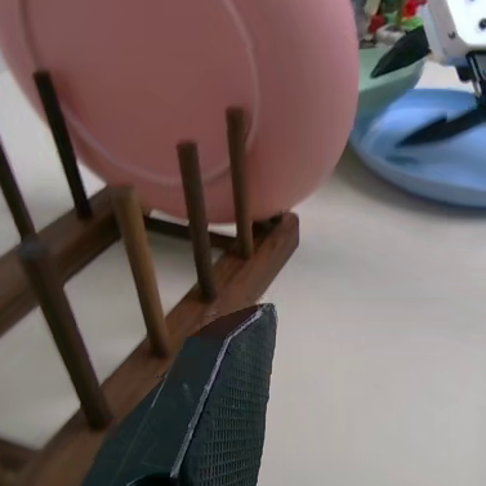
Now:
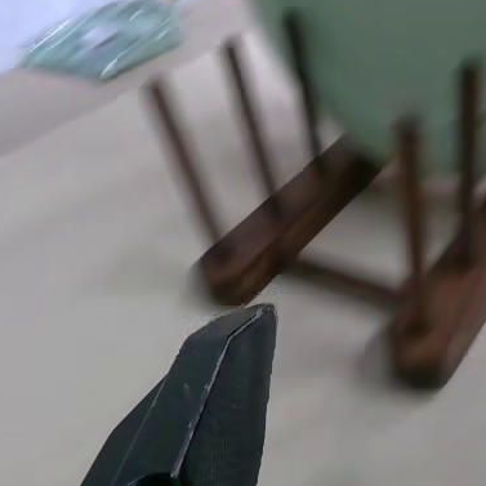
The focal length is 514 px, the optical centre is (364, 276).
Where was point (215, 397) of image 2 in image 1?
on the gripper
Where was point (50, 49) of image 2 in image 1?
out of view
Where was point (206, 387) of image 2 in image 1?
on the gripper
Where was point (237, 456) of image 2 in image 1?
on the gripper
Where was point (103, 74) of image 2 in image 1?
out of view
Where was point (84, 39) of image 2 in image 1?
out of view
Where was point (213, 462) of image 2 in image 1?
on the gripper
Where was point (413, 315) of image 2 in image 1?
out of view
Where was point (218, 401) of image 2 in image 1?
on the gripper
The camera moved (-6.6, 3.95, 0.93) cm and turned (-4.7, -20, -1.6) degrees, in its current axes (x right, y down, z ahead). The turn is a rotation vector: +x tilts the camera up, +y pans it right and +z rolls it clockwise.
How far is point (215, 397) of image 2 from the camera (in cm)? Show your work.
Same point in image 1: it moves with the camera, so can't triangulate
Depth ≈ 7.0 cm
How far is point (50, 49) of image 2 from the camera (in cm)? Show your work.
Same point in image 1: out of view, so can't triangulate
Depth ≈ 51.6 cm
